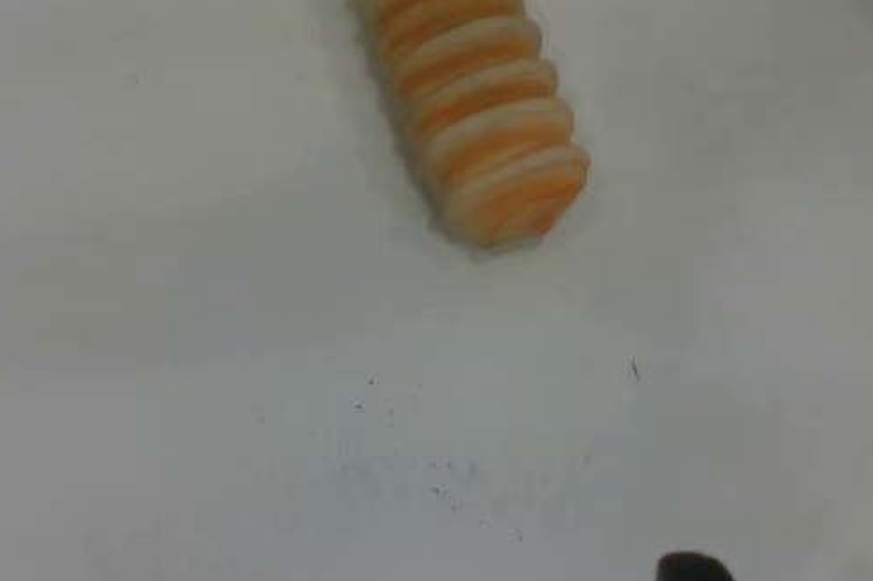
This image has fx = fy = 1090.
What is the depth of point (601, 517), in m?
0.407
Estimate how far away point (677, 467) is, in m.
0.417
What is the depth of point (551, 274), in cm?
43.3
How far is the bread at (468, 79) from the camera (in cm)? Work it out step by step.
Physical size ≈ 5.9 cm
Endpoints: (395, 107), (539, 53)
Size in pixels = sqrt((539 - 395)^2 + (107 - 53)^2) = 154 px
Distance from the camera = focal length * physical size / size in pixels = 1090 * 5.9 / 154 = 41.8 cm
